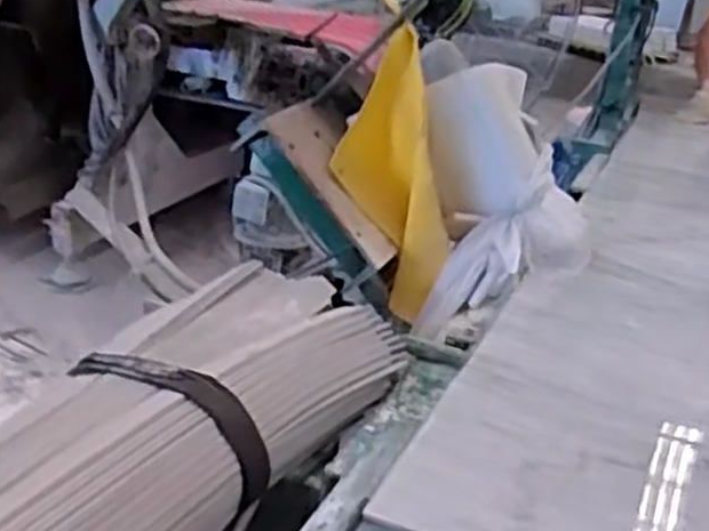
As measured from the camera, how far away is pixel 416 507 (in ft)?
2.995

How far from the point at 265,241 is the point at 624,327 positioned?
121.6 centimetres

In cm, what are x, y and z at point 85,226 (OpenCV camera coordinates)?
(-83.5, -12.0, 287.5)

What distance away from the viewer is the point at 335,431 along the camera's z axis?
1214 millimetres

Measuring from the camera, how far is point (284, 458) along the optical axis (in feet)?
3.750

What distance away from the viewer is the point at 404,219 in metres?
1.534

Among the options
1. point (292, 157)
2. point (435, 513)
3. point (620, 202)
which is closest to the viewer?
point (435, 513)

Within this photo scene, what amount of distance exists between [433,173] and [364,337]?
35.1 centimetres

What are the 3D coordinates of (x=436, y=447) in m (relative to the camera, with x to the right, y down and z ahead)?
(0.090, 0.201, 1.005)

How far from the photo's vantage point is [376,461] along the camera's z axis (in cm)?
99.1

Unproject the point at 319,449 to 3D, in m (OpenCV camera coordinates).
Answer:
(-0.046, 0.244, 1.210)

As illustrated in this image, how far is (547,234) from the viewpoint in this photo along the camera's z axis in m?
1.529

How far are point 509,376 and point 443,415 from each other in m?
0.137

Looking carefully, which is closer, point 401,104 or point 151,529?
point 151,529

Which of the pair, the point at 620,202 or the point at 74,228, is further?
the point at 74,228

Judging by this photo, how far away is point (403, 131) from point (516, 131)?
193 mm

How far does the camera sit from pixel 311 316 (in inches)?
51.64

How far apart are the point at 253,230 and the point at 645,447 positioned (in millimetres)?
1491

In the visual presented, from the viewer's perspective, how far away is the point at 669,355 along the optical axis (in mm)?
1298

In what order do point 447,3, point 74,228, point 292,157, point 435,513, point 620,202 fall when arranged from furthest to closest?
1. point 74,228
2. point 447,3
3. point 620,202
4. point 292,157
5. point 435,513

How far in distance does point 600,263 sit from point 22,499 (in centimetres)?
101.5

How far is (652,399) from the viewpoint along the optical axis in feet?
3.858

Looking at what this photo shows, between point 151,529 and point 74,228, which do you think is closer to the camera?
point 151,529
